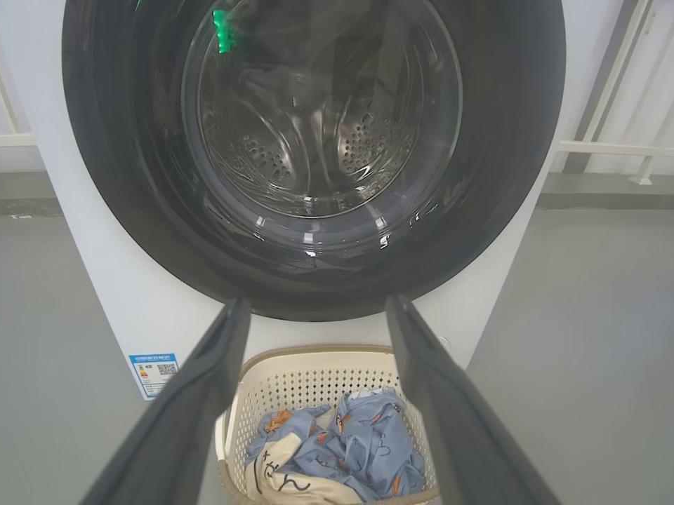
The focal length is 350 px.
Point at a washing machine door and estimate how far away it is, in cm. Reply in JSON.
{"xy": [110, 175], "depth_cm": 34.0}
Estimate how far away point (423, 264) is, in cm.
43.9
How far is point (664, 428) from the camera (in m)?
0.57
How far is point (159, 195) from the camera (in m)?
0.36
